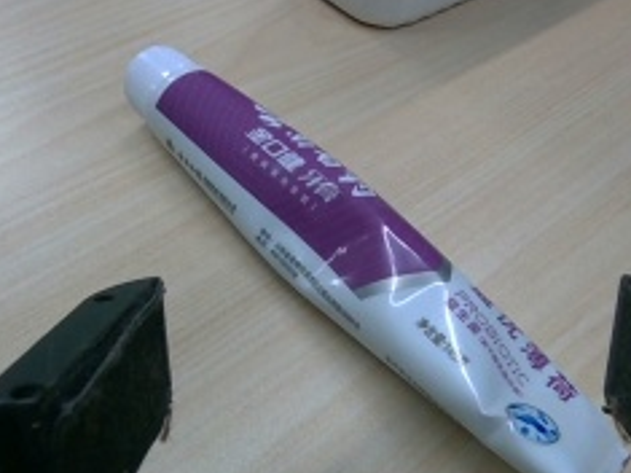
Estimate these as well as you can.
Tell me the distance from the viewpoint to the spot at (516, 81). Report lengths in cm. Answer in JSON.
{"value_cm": 25.0}
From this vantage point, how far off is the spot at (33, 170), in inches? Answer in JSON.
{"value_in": 8.3}
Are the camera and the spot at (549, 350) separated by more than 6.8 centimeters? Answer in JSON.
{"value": true}
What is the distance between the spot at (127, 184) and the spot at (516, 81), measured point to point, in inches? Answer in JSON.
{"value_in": 6.5}
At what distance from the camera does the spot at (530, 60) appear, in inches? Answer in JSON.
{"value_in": 10.3}
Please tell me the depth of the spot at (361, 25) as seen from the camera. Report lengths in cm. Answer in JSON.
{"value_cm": 27.5}
